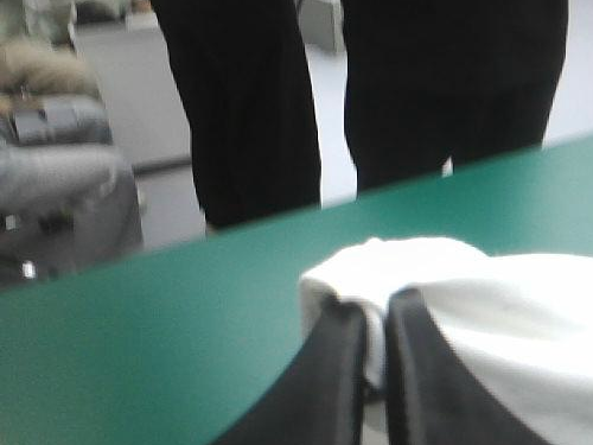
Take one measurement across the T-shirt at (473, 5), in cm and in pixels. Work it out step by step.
Real span ≈ 33.8 cm
Edges: (344, 5), (567, 5)
Apparent span = 567 − 344 = 223 px
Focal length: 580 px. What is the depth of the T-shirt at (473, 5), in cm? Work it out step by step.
Depth = focal length × real span / apparent span = 580 × 33.8 / 223 = 87.9 cm
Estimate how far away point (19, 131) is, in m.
1.651
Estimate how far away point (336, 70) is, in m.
2.765
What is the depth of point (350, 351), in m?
0.090
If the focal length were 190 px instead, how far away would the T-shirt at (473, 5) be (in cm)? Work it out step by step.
Depth = focal length × real span / apparent span = 190 × 33.8 / 223 = 28.8 cm
